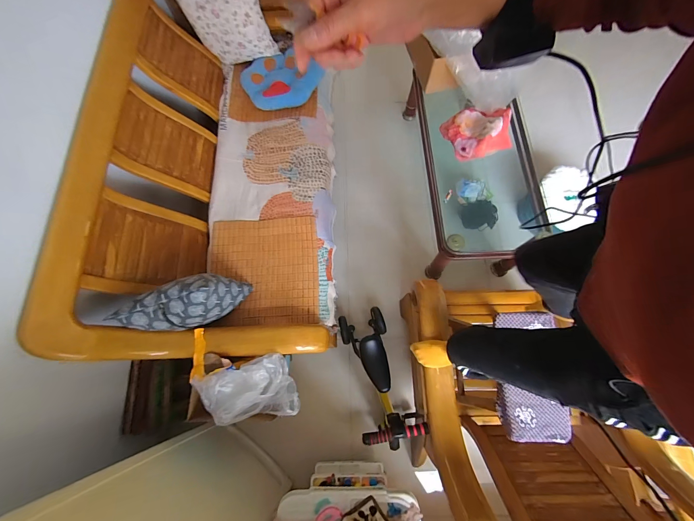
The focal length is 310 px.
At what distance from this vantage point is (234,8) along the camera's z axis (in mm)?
1366

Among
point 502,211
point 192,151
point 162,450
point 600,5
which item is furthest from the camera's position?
point 502,211

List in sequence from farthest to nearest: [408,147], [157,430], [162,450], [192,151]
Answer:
[408,147], [192,151], [157,430], [162,450]

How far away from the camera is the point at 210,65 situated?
154.3 cm

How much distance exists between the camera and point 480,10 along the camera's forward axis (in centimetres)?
28.0

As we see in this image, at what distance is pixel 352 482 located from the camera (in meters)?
1.19

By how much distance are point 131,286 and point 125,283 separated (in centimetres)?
2.3

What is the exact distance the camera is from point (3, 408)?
3.200 feet

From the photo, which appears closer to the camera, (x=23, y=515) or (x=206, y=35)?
(x=23, y=515)

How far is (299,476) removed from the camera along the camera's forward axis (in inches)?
53.88

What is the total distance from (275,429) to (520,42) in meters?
1.58

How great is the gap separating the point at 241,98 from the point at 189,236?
0.82 metres

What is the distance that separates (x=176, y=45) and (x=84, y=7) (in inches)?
20.47

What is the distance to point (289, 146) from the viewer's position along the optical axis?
58.36 inches

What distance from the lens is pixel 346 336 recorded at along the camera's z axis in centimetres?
152.8

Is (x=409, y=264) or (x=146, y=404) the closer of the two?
(x=146, y=404)

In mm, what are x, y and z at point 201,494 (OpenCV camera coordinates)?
(-481, 771, 1008)

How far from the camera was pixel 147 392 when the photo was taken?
1.26 meters

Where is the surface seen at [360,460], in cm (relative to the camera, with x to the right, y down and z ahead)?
(6.0, 90.8, 138.9)

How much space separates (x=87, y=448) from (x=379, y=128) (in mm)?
2085

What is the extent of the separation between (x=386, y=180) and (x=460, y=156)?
2.147 ft

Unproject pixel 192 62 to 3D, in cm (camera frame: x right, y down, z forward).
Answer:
(-73.6, -94.3, 145.7)

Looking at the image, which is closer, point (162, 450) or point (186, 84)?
point (162, 450)
